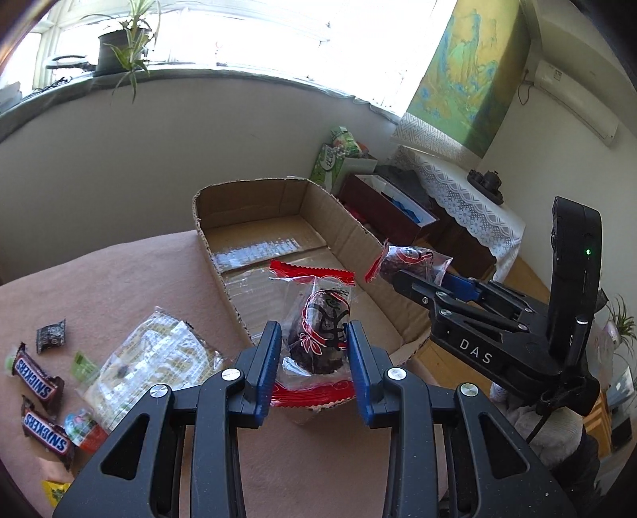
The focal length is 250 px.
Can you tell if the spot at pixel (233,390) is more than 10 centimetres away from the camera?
no
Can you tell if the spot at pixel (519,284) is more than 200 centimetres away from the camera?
no
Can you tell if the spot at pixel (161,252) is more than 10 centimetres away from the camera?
yes
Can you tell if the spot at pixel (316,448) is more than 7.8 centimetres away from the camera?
yes
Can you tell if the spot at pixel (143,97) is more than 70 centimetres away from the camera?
no
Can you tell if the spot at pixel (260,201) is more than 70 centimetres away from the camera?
no
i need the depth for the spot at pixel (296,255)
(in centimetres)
30.5 centimetres
